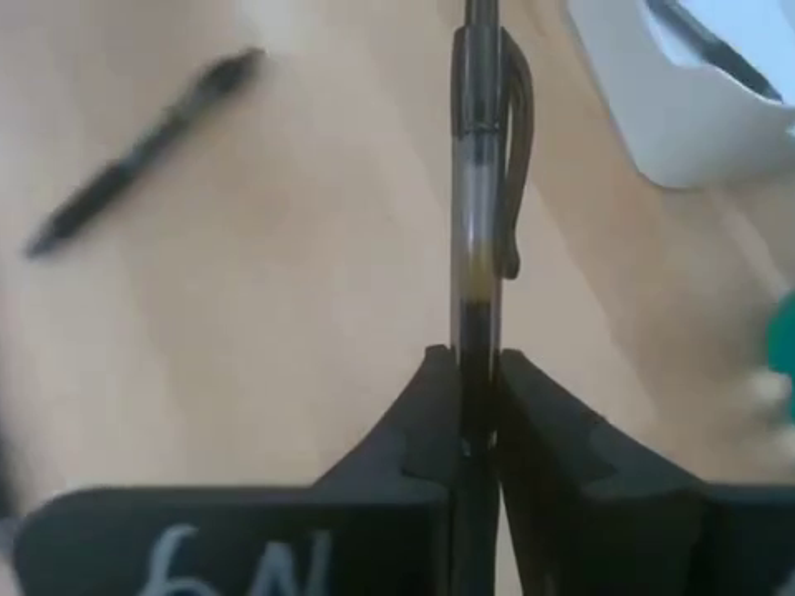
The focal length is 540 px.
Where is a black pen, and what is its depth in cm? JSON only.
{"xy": [231, 72], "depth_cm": 25.5}
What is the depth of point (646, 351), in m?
0.239
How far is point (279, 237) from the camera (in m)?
0.238
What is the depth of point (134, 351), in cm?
21.8
